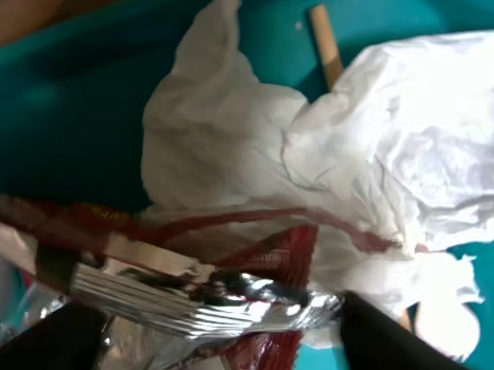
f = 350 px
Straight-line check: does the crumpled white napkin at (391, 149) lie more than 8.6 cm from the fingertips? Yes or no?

No

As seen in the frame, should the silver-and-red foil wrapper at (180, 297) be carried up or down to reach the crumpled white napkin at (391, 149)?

Up

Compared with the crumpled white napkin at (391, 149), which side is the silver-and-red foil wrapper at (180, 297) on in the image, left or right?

Left

